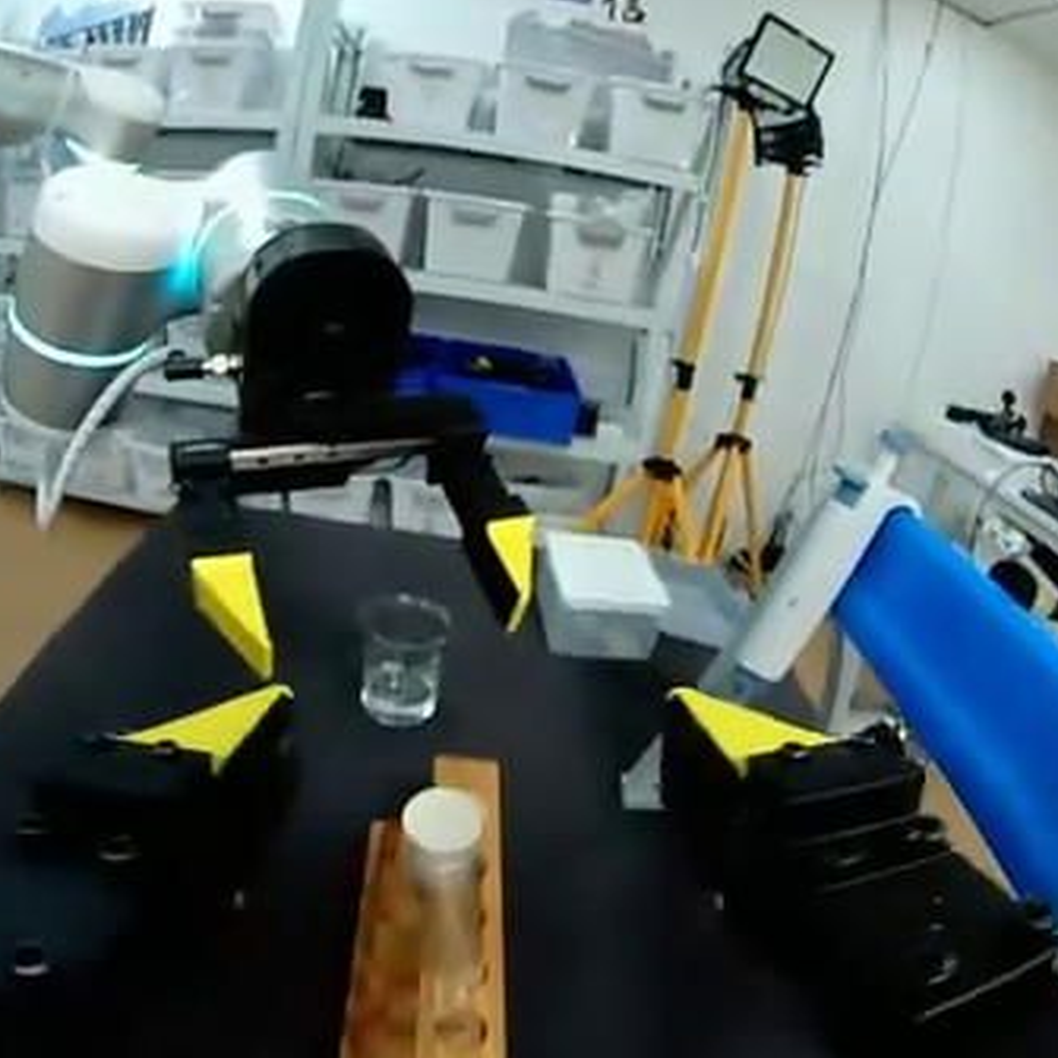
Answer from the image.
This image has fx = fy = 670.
**Question:** Does the white box at <475, 228> measure less than 0.37 ft from side to side? (yes/no)
**Answer:** no

**Question:** How far does the camera sit from the white box at <475, 228>? Roughly is fine.
**Answer:** ~6 ft

